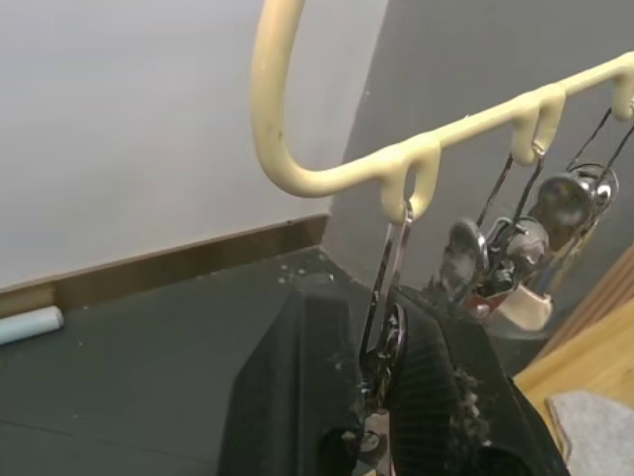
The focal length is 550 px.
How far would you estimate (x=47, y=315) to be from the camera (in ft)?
3.515

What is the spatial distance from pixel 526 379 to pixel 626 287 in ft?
0.806

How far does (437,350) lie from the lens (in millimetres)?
75

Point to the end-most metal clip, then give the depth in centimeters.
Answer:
[379, 346], 9.3 centimeters

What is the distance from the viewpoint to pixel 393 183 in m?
0.088

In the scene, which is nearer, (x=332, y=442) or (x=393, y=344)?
(x=332, y=442)

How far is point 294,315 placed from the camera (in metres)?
0.081

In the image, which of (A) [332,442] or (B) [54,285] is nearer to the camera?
(A) [332,442]

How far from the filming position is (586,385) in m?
0.347

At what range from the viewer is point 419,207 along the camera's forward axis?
0.314ft

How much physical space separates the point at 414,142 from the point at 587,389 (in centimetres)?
31.9

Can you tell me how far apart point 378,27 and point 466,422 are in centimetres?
111.8

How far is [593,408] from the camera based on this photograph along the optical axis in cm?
33.2

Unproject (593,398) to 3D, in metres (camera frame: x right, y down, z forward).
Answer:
(0.173, 0.101, 0.337)

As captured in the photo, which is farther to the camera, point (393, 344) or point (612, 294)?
point (612, 294)

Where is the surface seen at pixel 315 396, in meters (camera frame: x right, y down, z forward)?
(0.000, 0.019, 0.065)

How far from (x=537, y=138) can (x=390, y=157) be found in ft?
0.170

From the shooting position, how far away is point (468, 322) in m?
0.081
